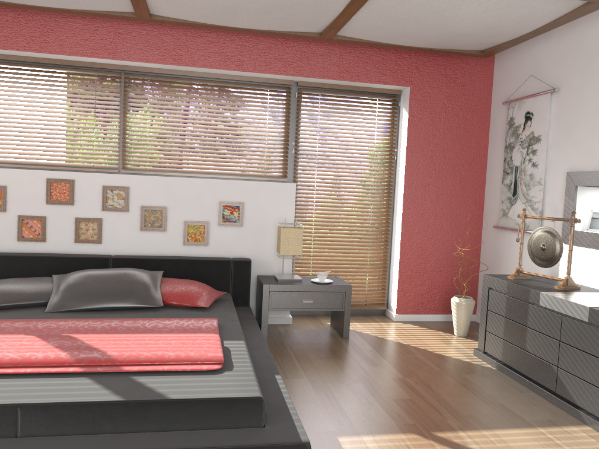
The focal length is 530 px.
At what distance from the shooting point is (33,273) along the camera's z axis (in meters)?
3.89

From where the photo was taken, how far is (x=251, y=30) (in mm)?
4078

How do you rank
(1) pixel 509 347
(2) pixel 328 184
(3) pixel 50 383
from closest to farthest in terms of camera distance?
1. (3) pixel 50 383
2. (1) pixel 509 347
3. (2) pixel 328 184

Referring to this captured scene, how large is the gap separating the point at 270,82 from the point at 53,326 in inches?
106

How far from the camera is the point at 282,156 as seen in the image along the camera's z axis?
15.3 ft

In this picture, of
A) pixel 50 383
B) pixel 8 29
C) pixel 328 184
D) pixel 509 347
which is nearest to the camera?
pixel 50 383

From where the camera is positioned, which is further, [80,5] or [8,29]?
[8,29]

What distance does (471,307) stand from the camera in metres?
4.30

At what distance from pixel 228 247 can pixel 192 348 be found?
1.84m

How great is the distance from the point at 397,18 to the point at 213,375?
2.62 m

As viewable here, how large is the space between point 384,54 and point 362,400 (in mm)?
2992

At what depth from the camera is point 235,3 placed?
3359mm

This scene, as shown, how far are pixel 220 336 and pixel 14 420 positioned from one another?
1.19 m

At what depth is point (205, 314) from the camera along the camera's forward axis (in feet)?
11.2

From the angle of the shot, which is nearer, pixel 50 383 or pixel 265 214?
pixel 50 383

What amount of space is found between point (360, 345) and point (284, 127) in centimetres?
198

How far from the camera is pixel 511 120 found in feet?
14.6

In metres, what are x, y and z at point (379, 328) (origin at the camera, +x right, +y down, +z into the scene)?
(0.69, 0.89, 4.50)

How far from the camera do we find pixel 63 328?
2.85 m

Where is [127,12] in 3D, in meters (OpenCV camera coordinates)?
(-1.27, -1.56, 3.87)

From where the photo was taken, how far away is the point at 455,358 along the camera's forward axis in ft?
12.4

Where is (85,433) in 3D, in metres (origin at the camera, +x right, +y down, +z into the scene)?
(-0.82, 0.79, 2.00)

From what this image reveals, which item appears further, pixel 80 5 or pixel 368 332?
pixel 368 332
